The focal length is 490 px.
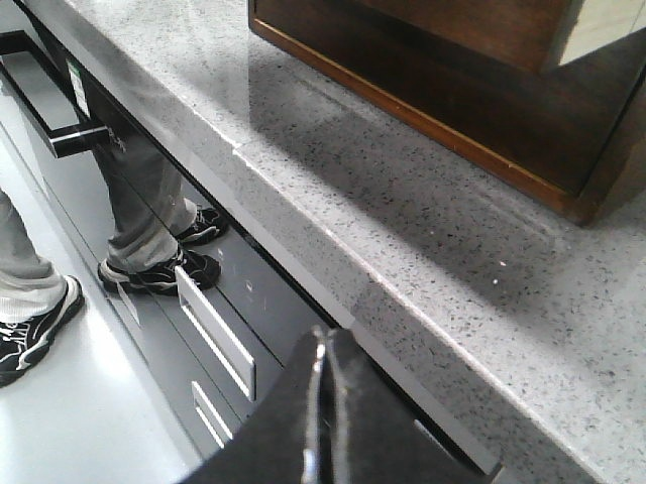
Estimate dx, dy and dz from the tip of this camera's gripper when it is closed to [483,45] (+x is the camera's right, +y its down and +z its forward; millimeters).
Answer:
(53, -96, 54)

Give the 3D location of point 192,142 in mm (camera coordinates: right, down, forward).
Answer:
(-100, -66, 368)

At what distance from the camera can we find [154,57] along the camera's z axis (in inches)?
16.08

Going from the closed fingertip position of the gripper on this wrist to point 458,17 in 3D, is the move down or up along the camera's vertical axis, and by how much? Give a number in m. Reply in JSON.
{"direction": "up", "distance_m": 0.107}

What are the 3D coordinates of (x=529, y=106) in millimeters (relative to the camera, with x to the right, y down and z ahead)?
(114, -71, 280)

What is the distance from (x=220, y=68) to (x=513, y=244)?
27.1 cm

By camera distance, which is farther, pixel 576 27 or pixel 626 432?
pixel 626 432

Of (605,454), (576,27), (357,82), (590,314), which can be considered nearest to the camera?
(576,27)

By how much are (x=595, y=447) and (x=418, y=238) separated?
122mm

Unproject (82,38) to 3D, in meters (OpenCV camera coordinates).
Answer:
(-0.242, -0.191, 0.493)

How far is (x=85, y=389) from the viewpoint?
3.631ft

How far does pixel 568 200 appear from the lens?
0.28 m

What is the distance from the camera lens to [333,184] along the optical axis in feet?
0.98

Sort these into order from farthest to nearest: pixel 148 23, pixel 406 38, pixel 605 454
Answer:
pixel 148 23 → pixel 406 38 → pixel 605 454

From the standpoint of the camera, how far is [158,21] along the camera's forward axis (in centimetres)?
46.9

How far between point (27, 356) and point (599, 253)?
121.0 centimetres

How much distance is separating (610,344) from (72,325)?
1275 mm

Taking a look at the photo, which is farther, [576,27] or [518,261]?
[518,261]

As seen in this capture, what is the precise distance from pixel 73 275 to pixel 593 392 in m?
1.38

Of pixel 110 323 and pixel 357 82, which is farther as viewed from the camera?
pixel 110 323

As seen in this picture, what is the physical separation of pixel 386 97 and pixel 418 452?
32.2 cm

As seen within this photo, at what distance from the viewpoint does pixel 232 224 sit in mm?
383

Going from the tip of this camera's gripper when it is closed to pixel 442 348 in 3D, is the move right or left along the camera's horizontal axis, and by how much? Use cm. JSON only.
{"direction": "right", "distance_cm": 5.0}

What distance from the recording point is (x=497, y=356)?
0.21 m

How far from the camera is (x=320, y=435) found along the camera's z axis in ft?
0.27

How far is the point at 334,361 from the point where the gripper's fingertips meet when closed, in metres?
0.02

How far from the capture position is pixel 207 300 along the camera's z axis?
0.55m
